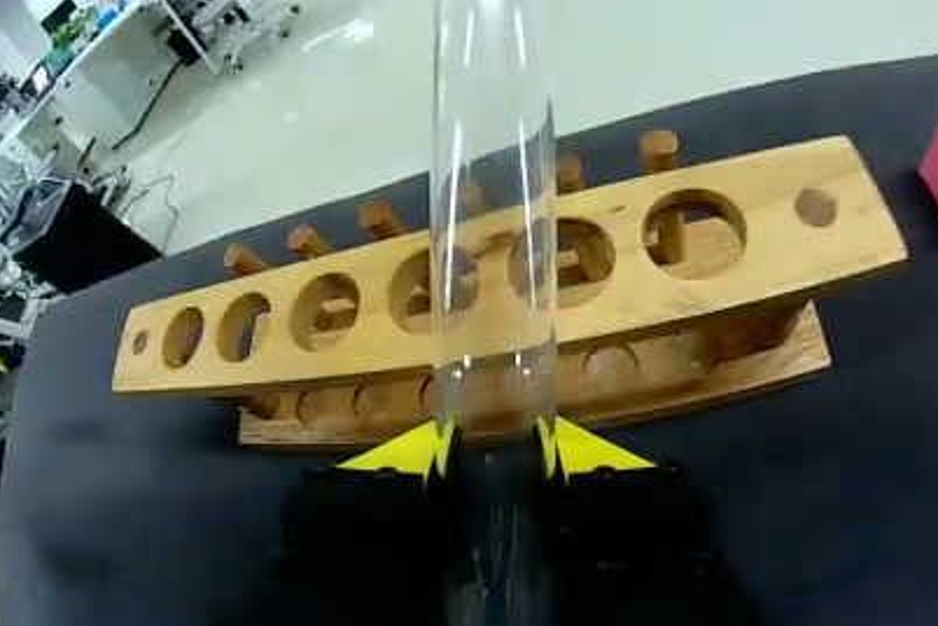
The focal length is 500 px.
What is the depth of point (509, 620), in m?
0.074
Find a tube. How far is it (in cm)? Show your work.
Pixel: (491, 96)
Opposite edges: (435, 342), (554, 342)
Size in the image = 554 − 435 = 119 px
Actual size ≈ 2.3 cm
Distance from the camera = focal length × actual size ÷ size in the image = 500 × 2.3 ÷ 119 = 9.7 cm
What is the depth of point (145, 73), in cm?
274.5
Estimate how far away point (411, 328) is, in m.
0.111
